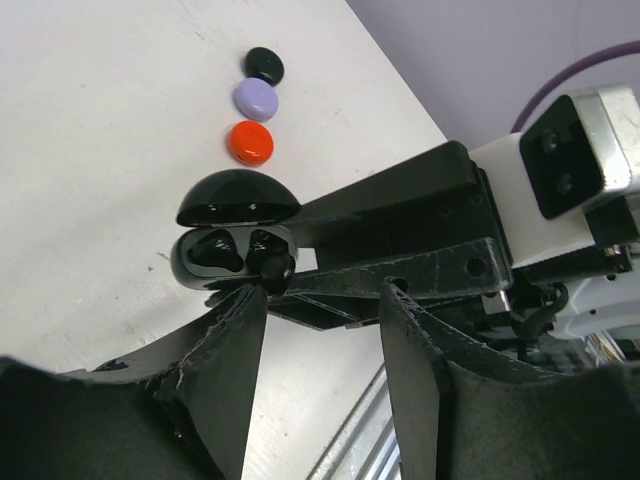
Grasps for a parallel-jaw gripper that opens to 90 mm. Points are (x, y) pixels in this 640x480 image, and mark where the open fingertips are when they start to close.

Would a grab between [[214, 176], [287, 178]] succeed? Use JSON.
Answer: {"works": false, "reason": "misses"}

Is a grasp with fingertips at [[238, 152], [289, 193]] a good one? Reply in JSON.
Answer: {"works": false, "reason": "finger_hits_object"}

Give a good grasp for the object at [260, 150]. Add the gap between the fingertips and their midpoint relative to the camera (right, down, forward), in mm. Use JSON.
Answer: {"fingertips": [[222, 125], [273, 167]], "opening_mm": 70, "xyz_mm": [-78, -105, 423]}

